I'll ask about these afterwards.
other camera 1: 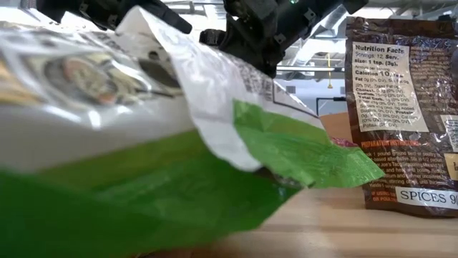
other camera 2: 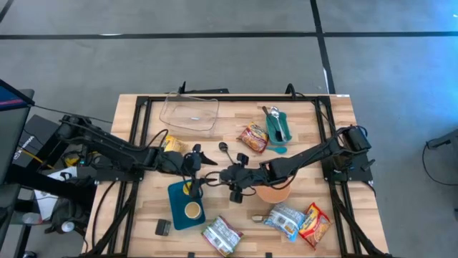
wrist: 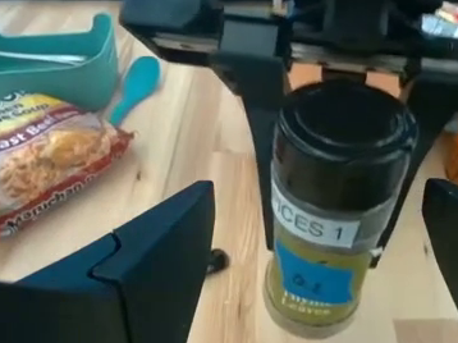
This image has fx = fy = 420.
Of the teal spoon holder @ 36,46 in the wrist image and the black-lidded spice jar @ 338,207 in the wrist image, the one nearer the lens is the black-lidded spice jar.
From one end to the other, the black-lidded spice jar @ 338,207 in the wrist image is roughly 0.093 m.
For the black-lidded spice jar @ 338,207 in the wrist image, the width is 0.040 m.
